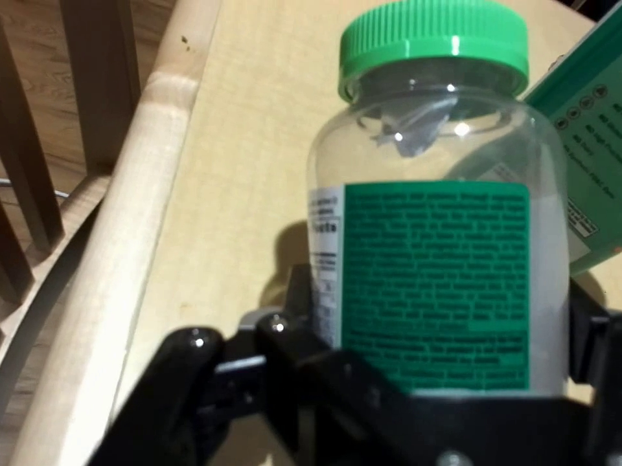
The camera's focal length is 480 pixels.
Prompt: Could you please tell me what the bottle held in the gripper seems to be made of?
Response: The bottle seems to be made of clear plastic.

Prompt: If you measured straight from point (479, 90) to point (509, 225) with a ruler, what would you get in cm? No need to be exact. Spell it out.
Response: Four centimetres.

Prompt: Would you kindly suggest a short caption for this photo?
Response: Gripper holding a clear bottle with a green label

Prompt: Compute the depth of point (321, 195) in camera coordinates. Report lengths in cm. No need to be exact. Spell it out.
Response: Thirteen centimetres.

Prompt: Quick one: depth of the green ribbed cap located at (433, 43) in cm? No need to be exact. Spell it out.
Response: Twelve centimetres.

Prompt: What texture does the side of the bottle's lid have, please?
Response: Fine vertical ridges

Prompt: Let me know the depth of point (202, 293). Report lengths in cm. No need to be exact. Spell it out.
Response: Twenty centimetres.

